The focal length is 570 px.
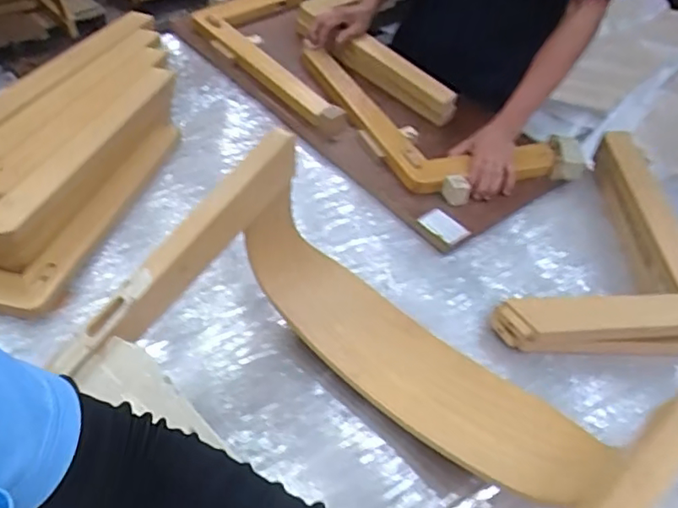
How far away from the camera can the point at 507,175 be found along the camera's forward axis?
1.108 meters

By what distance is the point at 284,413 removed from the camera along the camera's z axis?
0.755 m

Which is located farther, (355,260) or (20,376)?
(355,260)

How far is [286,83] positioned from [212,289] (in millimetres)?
538

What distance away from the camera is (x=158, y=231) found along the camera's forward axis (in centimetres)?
92.7

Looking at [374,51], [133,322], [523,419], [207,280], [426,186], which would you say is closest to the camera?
[133,322]

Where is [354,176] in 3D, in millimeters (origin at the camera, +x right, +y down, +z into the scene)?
(26, -143, 1092)

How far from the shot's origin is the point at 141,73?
1115 millimetres

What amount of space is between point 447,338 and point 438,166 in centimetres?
35.4

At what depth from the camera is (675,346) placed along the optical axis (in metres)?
0.879

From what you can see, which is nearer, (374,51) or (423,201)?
(423,201)

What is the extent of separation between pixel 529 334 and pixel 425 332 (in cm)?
14.4

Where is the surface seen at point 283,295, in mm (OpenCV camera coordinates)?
(-74, 55, 747)

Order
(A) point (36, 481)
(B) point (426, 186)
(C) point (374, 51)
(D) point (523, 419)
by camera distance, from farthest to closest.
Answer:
(C) point (374, 51), (B) point (426, 186), (D) point (523, 419), (A) point (36, 481)

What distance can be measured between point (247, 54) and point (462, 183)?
0.569 metres

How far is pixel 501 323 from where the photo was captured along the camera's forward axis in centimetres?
84.6

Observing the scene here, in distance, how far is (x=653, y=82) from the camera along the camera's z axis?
7.304 ft

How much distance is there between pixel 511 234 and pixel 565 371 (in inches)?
11.04

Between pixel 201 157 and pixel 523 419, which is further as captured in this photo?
pixel 201 157

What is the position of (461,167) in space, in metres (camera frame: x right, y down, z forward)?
(0.214, -0.152, 1.054)

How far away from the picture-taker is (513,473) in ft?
2.107

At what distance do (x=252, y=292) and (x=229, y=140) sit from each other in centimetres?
38.5

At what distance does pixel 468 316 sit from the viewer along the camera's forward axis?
0.883m
